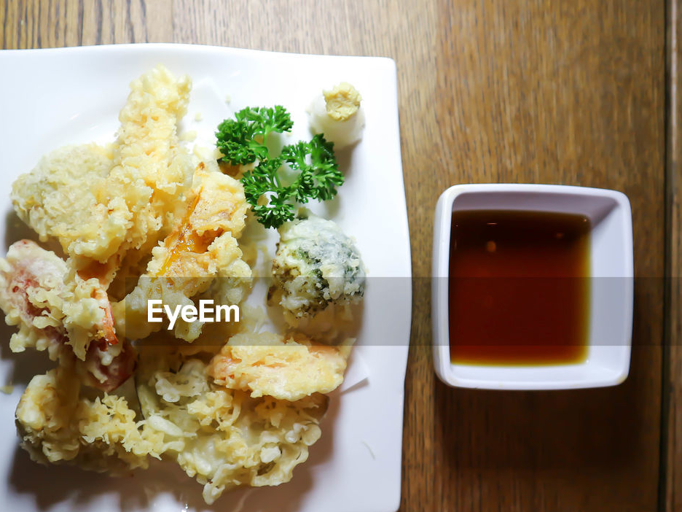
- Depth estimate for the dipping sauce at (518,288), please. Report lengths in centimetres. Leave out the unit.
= 29.9
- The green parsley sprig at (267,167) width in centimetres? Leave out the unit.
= 5.7
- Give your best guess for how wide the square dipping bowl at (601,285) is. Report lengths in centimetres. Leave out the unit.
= 9.4
